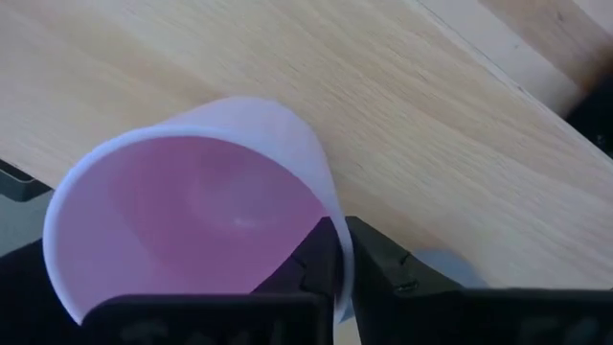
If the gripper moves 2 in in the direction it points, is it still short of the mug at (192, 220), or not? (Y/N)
N
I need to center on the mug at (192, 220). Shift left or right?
left
